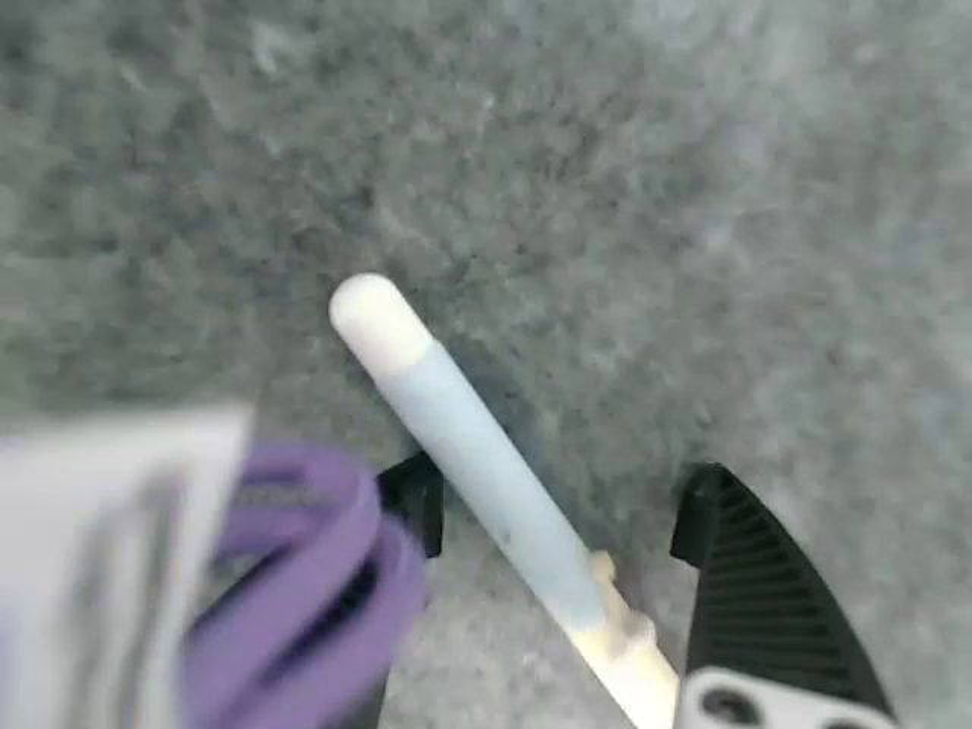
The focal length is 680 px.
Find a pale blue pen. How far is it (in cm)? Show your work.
Location: (462, 450)
Edges: (481, 524), (539, 480)
Size in pixels = √((539 − 481)² + (524 − 480)²) = 73 px
True size ≈ 1.2 cm
Depth = focal length × true size ÷ size in pixels = 680 × 1.2 ÷ 73 = 11.2 cm
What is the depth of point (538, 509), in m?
0.11
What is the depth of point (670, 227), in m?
0.11
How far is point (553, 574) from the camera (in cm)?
11.5
